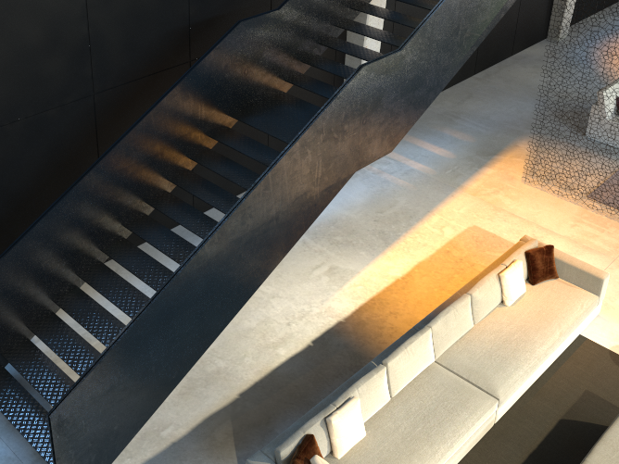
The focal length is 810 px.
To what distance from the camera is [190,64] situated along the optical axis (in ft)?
31.7

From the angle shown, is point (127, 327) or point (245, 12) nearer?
point (127, 327)

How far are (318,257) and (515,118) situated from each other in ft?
17.7

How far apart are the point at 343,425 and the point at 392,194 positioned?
4.98 meters

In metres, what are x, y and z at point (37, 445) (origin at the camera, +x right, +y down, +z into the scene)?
(-2.45, 1.90, 7.56)

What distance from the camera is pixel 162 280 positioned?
8286 mm

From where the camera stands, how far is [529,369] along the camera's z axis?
8.45 meters

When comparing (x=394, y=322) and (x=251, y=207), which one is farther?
(x=394, y=322)

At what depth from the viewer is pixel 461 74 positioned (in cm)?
1496

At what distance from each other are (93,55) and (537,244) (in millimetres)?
5529

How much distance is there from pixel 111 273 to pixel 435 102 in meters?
7.63

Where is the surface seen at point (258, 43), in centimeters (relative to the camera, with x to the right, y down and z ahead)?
(-58, -215, 913)

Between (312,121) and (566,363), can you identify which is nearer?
(312,121)

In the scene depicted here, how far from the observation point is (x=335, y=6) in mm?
9912

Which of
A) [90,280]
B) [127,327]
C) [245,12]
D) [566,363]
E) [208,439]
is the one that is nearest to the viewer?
[127,327]

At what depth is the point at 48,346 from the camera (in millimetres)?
8127

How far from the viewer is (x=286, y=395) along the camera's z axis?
8.45m

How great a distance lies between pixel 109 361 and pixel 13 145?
2.80 meters

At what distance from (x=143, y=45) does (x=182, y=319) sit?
339 centimetres

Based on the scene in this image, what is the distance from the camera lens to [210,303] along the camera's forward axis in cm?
756

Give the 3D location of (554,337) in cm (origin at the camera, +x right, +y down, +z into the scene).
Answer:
(252, 106, 882)

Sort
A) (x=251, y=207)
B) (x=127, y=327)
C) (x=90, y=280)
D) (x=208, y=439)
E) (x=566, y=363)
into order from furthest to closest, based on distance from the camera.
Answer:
(x=566, y=363)
(x=90, y=280)
(x=208, y=439)
(x=251, y=207)
(x=127, y=327)

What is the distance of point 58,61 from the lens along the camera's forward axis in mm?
8227
